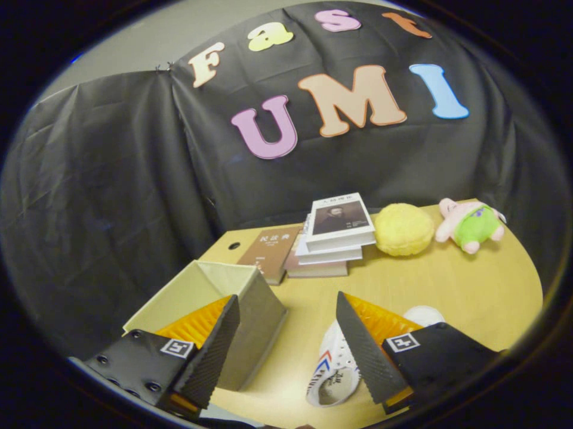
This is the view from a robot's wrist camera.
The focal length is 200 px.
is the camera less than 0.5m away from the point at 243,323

Yes.

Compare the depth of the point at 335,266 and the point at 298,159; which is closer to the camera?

The point at 335,266.

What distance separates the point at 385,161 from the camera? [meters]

Roughly 0.712m.

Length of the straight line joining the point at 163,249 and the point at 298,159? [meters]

Roughly 0.843m.

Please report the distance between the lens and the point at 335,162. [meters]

Roughly 0.815m.

